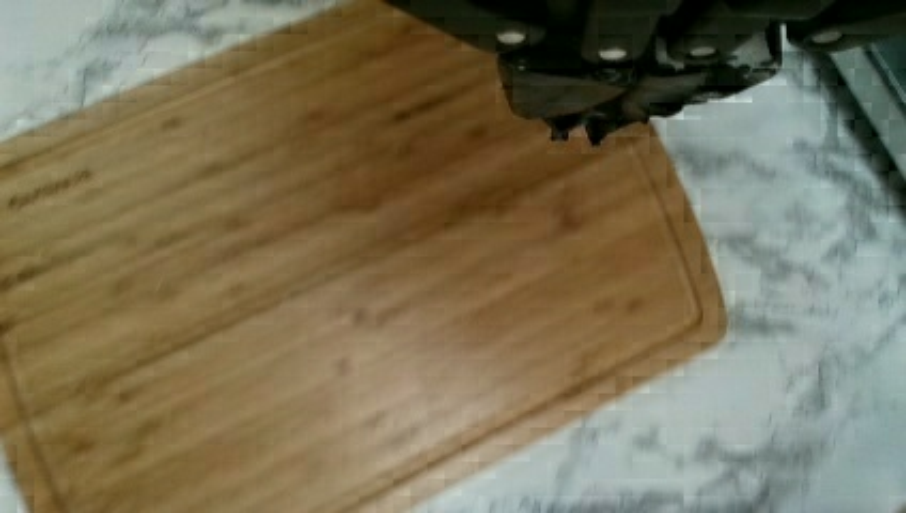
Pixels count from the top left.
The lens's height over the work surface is 0.410 metres.
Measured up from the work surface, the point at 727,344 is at 0.000 metres.
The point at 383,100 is 0.017 metres above the work surface.
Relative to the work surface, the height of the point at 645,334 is 0.015 metres.
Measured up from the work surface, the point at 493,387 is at 0.015 metres.
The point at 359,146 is 0.016 metres above the work surface.
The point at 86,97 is 0.000 metres above the work surface.
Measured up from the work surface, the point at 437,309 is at 0.016 metres.
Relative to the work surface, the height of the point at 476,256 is 0.016 metres.
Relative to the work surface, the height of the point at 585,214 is 0.017 metres.
